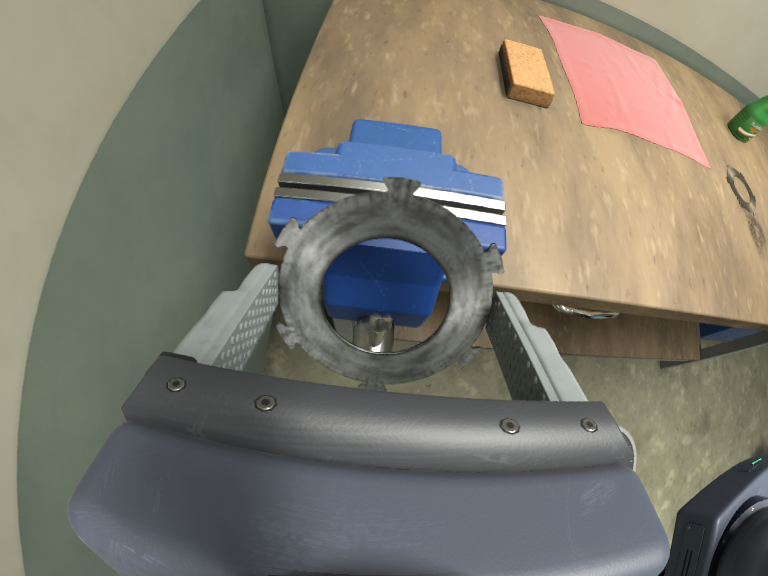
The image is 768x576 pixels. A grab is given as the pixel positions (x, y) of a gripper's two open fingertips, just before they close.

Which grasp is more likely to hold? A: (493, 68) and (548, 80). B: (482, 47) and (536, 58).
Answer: A

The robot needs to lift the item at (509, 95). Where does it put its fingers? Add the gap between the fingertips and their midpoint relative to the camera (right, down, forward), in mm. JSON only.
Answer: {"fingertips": [[496, 85], [554, 99]], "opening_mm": 88, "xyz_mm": [191, -263, 417]}

